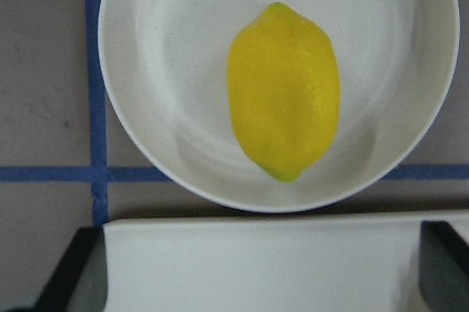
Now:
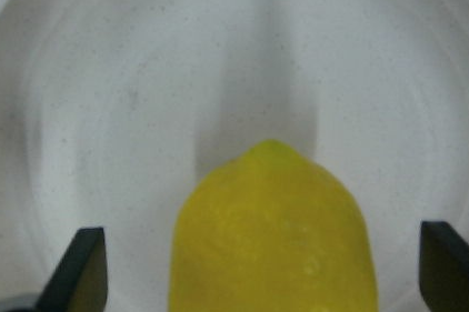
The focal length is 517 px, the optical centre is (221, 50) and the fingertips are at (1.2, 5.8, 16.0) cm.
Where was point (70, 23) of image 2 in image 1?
out of view
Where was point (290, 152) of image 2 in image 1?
[286, 11]
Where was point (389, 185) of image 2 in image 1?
[347, 39]
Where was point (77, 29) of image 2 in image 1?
out of view
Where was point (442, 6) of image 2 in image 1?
out of view
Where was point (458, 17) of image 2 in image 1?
out of view
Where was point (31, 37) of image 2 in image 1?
out of view
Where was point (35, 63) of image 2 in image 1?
out of view
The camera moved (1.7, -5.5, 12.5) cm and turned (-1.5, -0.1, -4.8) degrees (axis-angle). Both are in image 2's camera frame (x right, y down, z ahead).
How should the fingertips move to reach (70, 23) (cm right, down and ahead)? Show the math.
Same point in image 1: out of view, so can't triangulate
Estimated depth ≈ 16.3 cm
Right of the camera = (x - centre x) * depth / focal length = (70 - 221) * 16.3 / 517 = -4.8 cm
Down from the camera = (y - centre y) * depth / focal length = (23 - 50) * 16.3 / 517 = -0.9 cm
Offset = (right, down, depth) - fingertips = (-4.8, -0.9, 16.3) - (1.2, 5.8, 16.0) = (-6.0, -6.7, 0.3) cm
Is that point where the fingertips would close? no
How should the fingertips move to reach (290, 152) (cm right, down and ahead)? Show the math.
Same point in image 1: (286, 11)
Lens distortion: small
Without the rotation = (286, 11) rotated by (1.5, 0.1, 4.8) degrees = (291, 3)
Shift in y = 3 - 152 = -149 px
Pixels from centre = 3 - 50 = -47 px
Depth = (focal length * move down - pixels from centre * move ahead) / shift = (517 * (-5.5) - (-47) * 12.5) / (-149) = (-2843.5 - (-587.5)) / (-149) = -2256 / (-149) = 15.1 cm
Right of the camera = (x - centre x) * depth / focal length = (290 - 221) * 15.1 / 517 = 2.0 cm
Down from the camera = (y - centre y) * depth / focal length = (152 - 50) * 15.1 / 517 = 3.0 cm
Offset = (right, down, depth) - fingertips = (2.0, 3.0, 15.1) - (1.2, 5.8, 16.0) = (0.8, -2.8, -0.9) cm
Is that point where the fingertips would close? no
